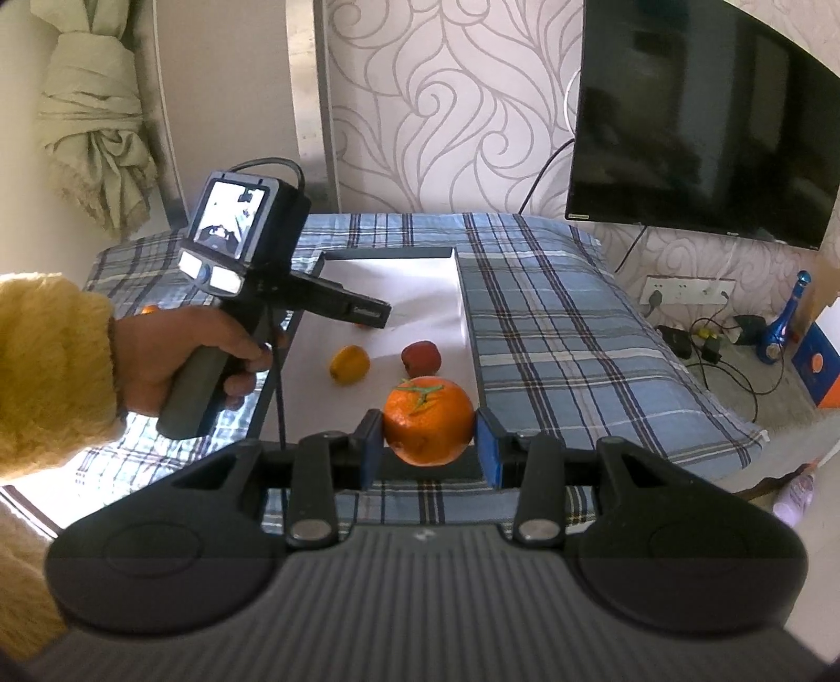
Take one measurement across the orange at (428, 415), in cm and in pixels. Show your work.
Physical size ≈ 3.3 cm
Opposite edges: (426, 376), (431, 466)
Size in pixels = √((431 − 426)² + (466 − 376)²) = 90 px
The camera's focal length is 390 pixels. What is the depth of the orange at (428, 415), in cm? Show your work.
Distance from the camera = focal length × physical size ÷ size in pixels = 390 × 3.3 ÷ 90 = 14.3 cm
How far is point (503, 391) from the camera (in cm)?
34.3
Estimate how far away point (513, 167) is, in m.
0.73
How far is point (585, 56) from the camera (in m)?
0.51
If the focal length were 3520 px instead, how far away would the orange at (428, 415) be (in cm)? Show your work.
Distance from the camera = focal length × physical size ÷ size in pixels = 3520 × 3.3 ÷ 90 = 129.1 cm
